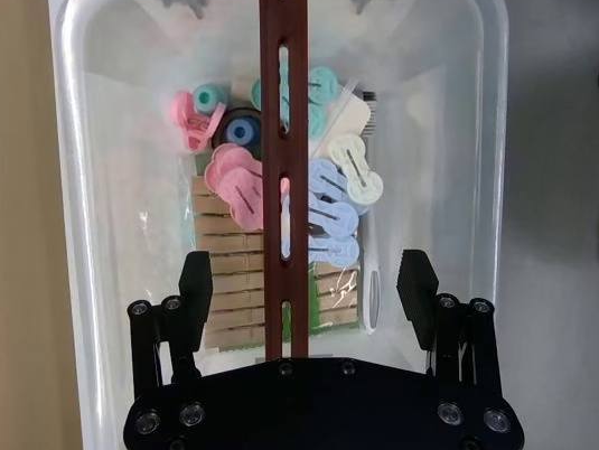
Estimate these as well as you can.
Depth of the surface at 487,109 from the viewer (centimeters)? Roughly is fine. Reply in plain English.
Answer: In camera coordinates, the surface at 487,109 has a depth of 20 centimeters.
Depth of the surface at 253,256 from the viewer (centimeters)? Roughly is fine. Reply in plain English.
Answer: In camera coordinates, the surface at 253,256 has a depth of 34 centimeters.
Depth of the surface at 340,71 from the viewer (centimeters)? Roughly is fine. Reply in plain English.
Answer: In camera coordinates, the surface at 340,71 has a depth of 33 centimeters.
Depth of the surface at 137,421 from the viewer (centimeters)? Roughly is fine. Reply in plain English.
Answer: In camera coordinates, the surface at 137,421 has a depth of 11 centimeters.
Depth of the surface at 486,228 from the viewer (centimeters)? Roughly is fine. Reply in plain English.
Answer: In camera coordinates, the surface at 486,228 has a depth of 21 centimeters.
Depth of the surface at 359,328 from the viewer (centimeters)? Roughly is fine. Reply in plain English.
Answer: In camera coordinates, the surface at 359,328 has a depth of 38 centimeters.
